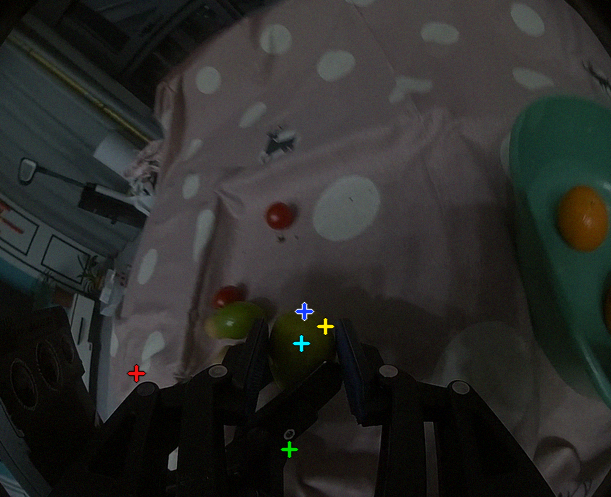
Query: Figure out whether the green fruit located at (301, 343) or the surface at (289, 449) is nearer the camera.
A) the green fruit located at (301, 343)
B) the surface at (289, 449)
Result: A
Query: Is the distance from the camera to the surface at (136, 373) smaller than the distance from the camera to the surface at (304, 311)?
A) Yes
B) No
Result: B
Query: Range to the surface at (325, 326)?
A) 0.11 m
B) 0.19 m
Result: A
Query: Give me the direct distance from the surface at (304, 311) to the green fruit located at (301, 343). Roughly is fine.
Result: 0.02 m
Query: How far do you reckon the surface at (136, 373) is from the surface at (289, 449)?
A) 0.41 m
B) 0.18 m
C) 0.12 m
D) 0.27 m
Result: D
